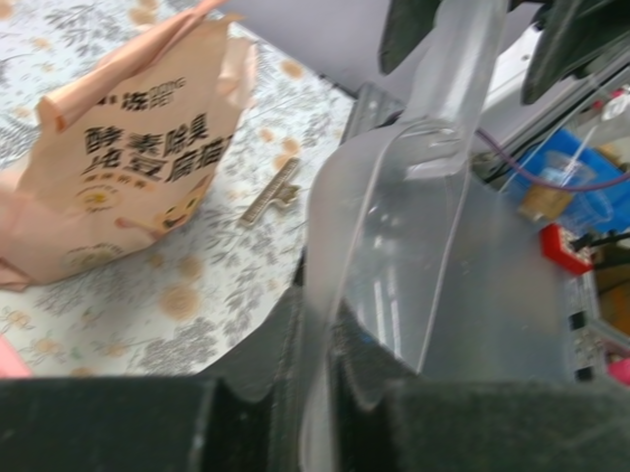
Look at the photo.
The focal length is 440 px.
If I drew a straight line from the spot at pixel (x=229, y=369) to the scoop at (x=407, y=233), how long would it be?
Approximately 4.1 inches.
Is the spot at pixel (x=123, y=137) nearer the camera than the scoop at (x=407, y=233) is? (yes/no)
No.
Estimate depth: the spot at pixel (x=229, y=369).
Approximately 3.2 inches.
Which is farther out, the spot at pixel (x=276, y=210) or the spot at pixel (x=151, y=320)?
The spot at pixel (x=276, y=210).
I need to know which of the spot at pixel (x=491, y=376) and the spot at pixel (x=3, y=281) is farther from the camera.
The spot at pixel (x=491, y=376).
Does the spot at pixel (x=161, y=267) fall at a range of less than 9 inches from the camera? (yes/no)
No.
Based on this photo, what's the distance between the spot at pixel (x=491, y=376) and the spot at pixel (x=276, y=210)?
Approximately 15.1 inches.
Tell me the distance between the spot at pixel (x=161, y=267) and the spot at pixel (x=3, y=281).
Approximately 5.5 inches.
